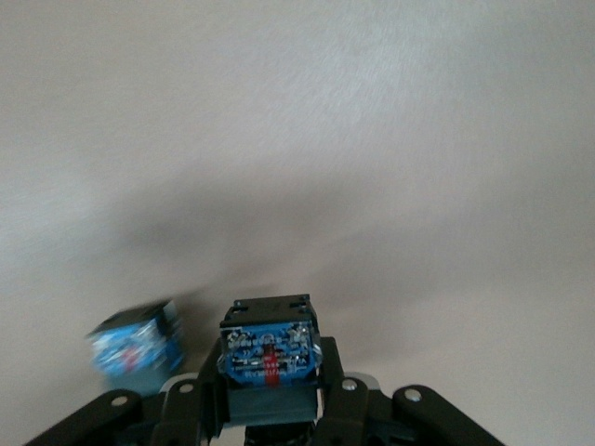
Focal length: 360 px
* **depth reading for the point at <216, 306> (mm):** 207
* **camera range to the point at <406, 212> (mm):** 196
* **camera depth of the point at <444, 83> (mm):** 181
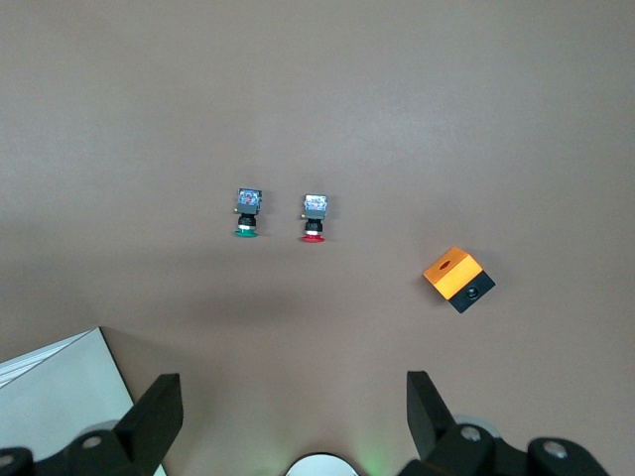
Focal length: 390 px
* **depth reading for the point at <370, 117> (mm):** 623
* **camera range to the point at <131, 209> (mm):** 659
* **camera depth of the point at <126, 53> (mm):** 618
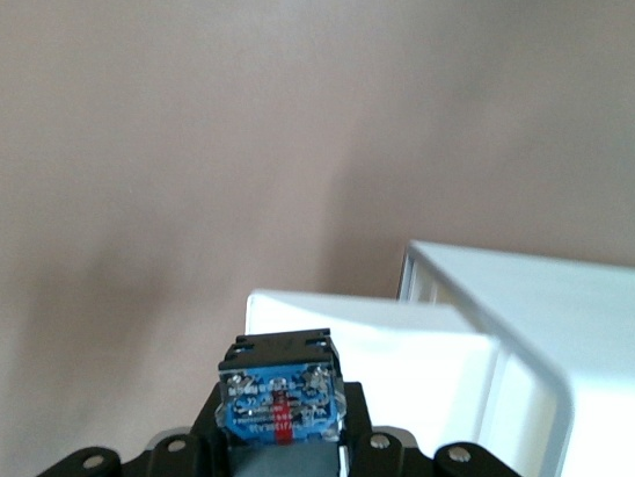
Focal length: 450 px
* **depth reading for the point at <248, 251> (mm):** 444
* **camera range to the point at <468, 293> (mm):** 319
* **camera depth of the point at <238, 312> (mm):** 458
